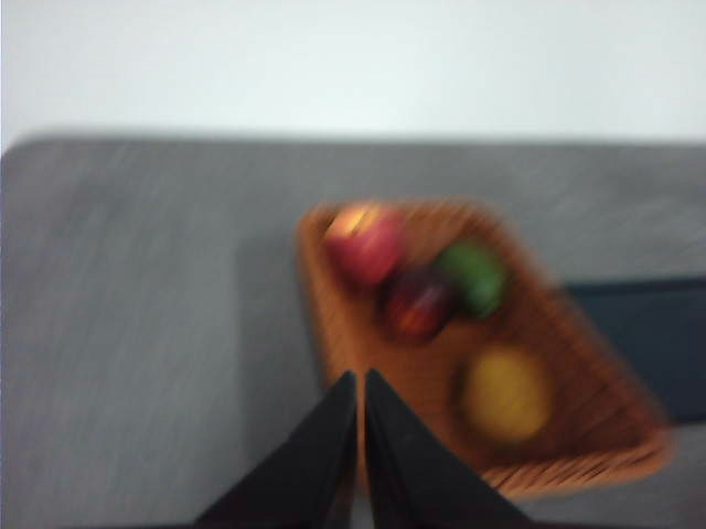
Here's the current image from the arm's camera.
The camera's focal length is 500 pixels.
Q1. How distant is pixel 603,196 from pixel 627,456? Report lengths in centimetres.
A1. 47.9 cm

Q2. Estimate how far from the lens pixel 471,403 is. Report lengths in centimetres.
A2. 33.2 cm

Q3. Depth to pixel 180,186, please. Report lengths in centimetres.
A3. 59.0 cm

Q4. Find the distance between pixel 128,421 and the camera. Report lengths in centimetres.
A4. 34.6 cm

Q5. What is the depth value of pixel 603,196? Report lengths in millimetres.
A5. 682 mm

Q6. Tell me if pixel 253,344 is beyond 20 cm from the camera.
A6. Yes

